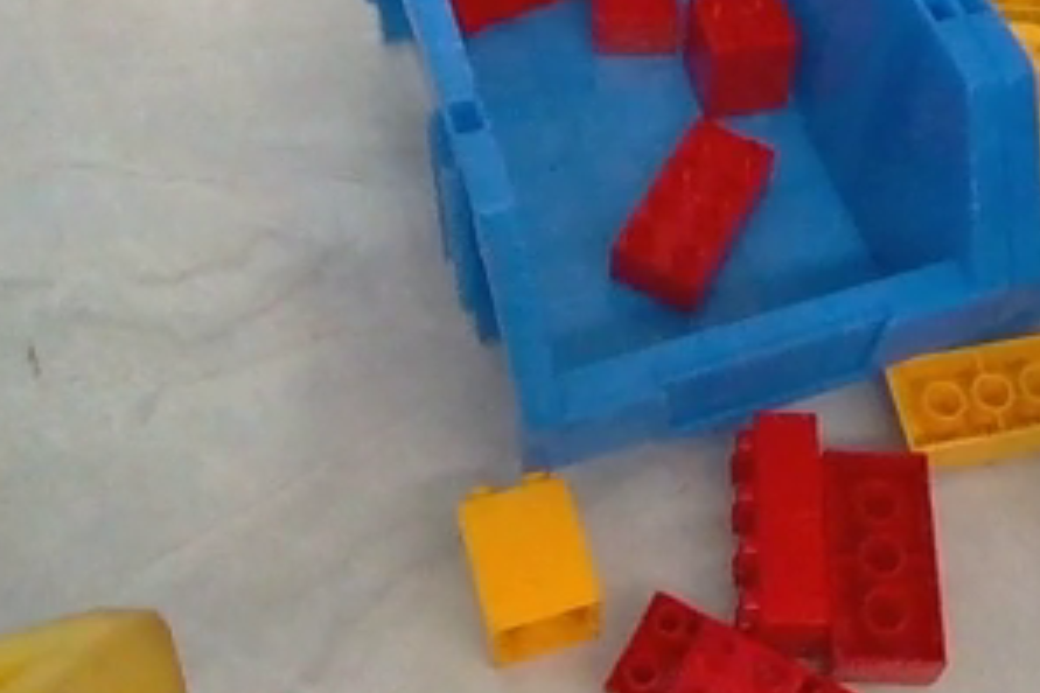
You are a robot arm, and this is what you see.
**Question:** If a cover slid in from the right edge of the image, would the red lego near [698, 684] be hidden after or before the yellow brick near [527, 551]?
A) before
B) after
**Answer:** A

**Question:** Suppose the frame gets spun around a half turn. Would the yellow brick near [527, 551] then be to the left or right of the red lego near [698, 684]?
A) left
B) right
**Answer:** B

